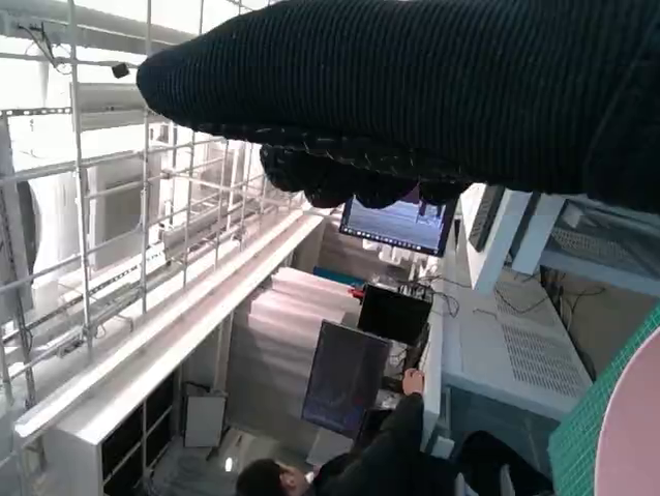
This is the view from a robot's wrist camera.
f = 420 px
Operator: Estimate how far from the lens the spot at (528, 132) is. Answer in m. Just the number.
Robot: 0.059
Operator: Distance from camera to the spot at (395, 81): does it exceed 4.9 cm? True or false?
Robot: true
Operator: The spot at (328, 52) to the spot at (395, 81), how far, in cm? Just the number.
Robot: 1.1
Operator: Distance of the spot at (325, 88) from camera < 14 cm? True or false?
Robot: true
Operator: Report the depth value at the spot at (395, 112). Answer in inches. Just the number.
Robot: 2.5
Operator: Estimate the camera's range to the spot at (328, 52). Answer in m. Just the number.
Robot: 0.064
